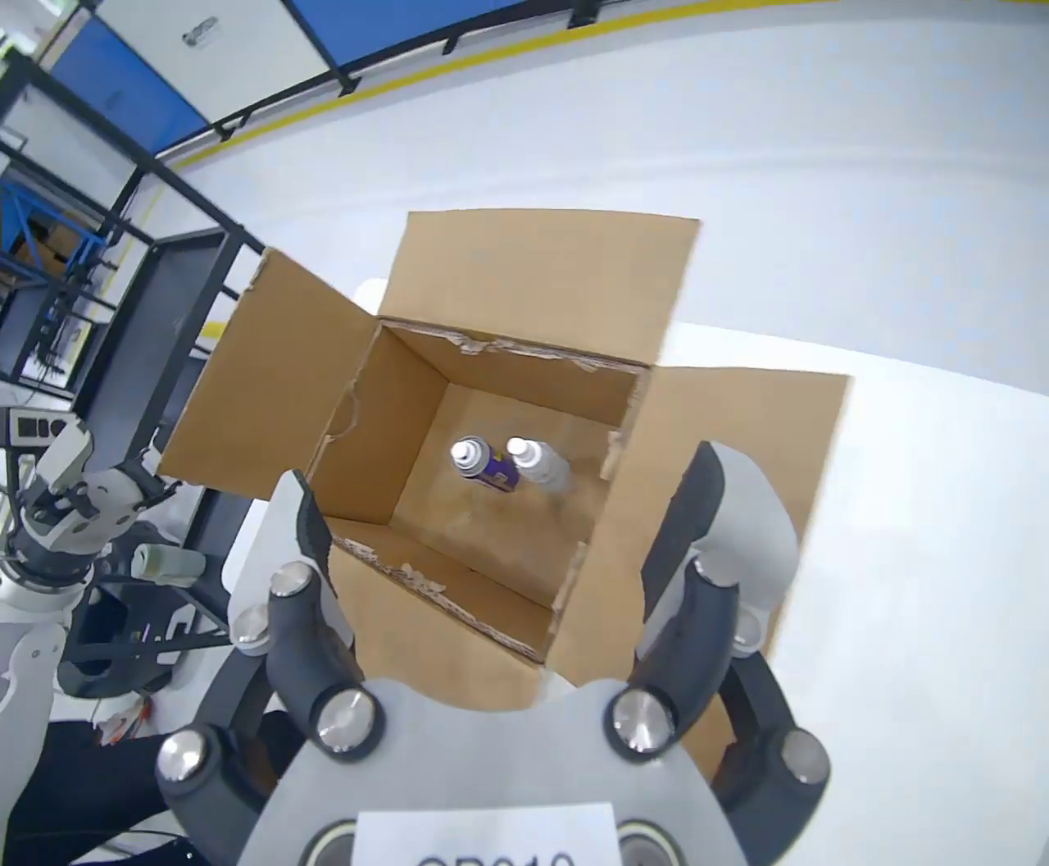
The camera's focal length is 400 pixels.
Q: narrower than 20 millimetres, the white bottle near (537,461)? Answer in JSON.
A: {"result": false}
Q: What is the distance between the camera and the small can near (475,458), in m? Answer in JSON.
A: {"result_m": 0.396}
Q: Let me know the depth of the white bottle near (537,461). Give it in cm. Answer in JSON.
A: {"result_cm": 38.2}
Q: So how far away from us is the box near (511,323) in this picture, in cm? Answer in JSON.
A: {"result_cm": 35.5}
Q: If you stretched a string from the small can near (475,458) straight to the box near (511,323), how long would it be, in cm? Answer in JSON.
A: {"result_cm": 13.6}
